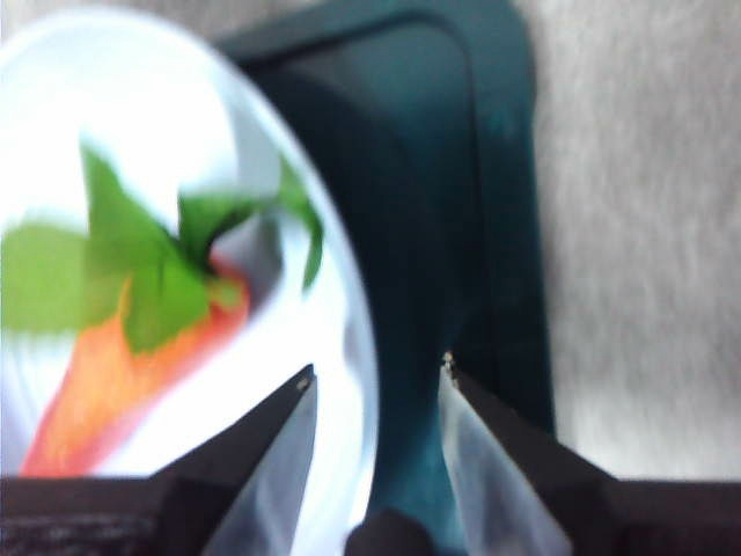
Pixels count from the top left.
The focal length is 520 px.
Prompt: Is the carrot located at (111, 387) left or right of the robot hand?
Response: The answer is left.

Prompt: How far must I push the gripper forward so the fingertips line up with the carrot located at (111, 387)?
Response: 2.2 centimeters along the approach axis.

